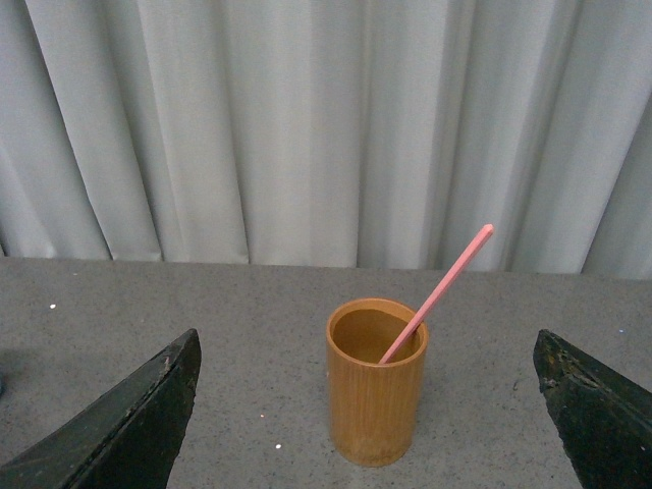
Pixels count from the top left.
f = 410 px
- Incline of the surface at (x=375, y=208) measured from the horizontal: 89°
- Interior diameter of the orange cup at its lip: 3.1 in
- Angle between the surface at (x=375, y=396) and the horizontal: 90°
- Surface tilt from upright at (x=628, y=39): 0°
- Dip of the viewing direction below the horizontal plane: 31°
